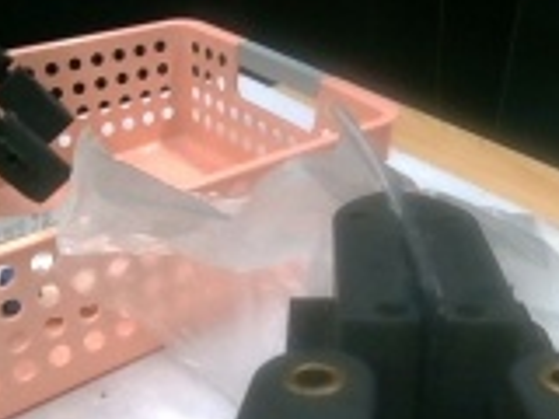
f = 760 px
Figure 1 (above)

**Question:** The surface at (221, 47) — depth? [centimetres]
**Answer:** 49.0

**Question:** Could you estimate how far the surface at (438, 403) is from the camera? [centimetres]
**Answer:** 8.0

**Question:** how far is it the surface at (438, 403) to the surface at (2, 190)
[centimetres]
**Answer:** 43.5

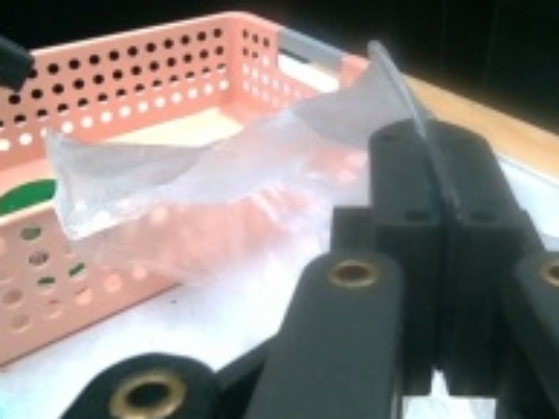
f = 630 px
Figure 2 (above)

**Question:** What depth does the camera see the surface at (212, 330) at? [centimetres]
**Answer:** 34.0

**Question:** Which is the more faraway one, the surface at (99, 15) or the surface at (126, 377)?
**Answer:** surface at (99, 15)

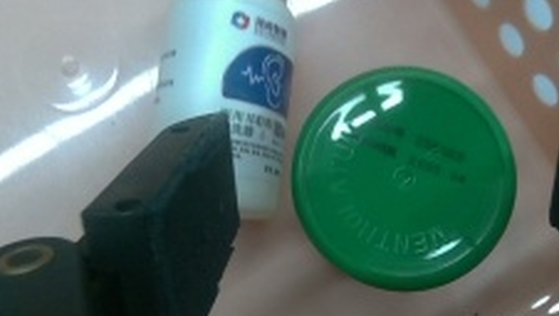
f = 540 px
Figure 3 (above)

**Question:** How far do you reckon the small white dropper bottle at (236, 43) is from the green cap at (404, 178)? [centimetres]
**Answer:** 5.2

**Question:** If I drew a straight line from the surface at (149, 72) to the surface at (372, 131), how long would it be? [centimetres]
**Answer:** 8.1

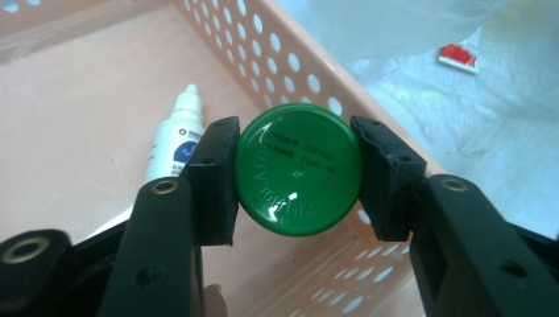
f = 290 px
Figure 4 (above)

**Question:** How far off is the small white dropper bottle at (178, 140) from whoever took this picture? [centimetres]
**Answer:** 15.6

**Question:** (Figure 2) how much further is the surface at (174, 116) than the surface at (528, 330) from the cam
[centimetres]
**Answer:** 48.1

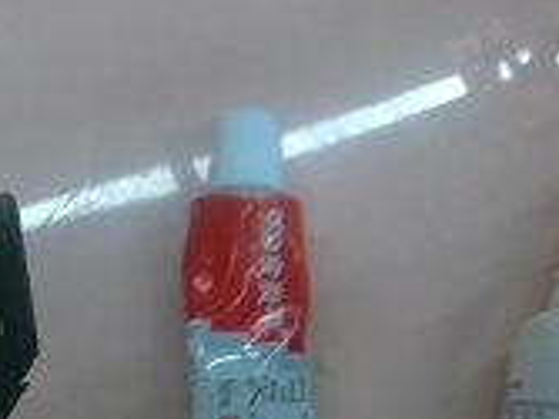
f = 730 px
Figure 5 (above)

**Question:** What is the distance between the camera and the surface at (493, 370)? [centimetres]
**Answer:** 14.8

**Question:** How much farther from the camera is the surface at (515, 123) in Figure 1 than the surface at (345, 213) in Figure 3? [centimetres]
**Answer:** 148.4

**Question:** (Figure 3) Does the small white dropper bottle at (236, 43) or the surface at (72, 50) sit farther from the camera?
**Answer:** surface at (72, 50)

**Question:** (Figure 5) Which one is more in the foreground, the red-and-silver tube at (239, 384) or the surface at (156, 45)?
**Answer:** red-and-silver tube at (239, 384)

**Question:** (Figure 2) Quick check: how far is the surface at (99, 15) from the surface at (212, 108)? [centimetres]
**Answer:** 67.8

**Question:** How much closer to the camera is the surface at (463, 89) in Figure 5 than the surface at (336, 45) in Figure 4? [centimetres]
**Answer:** 6.4

